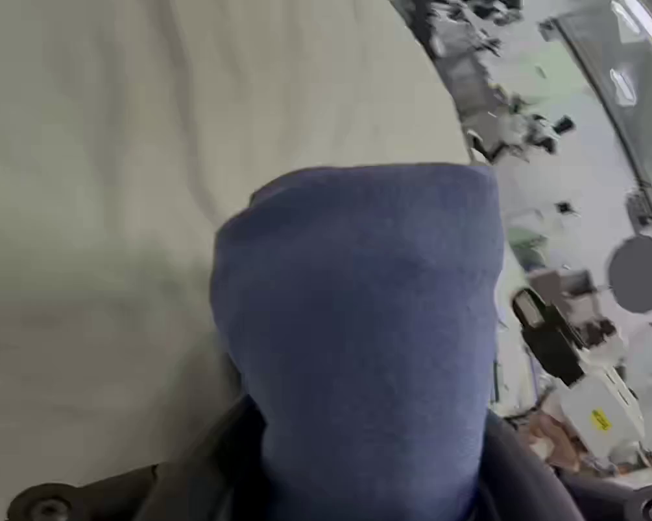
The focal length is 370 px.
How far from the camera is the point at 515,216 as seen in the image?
15.983ft

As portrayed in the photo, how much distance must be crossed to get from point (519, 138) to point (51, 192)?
14.996 ft

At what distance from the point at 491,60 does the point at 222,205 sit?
6.124 meters

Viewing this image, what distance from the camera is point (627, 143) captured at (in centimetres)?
494.1

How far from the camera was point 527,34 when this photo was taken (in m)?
5.550

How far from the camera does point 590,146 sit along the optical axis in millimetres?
5201

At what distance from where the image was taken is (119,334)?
17.0 centimetres

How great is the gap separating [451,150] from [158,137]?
0.913m

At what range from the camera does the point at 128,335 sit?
17.4cm

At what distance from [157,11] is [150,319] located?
209 mm

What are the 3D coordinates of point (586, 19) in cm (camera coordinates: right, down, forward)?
(547.5, -493.1, 528.5)

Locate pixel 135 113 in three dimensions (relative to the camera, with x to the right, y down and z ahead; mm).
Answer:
(-116, -84, 191)

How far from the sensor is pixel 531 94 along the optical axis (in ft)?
14.360

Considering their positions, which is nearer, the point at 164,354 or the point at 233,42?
the point at 164,354

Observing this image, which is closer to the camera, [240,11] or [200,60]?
[200,60]

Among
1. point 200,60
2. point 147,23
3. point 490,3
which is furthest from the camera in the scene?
point 490,3

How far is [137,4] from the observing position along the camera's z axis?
0.191 meters

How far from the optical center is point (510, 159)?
4.650 metres

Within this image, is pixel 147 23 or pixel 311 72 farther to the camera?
pixel 311 72

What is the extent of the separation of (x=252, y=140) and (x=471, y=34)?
4929 millimetres

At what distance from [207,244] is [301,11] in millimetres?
350

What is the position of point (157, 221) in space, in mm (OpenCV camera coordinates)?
(-98, -20, 200)

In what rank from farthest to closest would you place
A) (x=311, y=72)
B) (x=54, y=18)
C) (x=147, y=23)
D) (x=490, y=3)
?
(x=490, y=3) > (x=311, y=72) > (x=147, y=23) > (x=54, y=18)
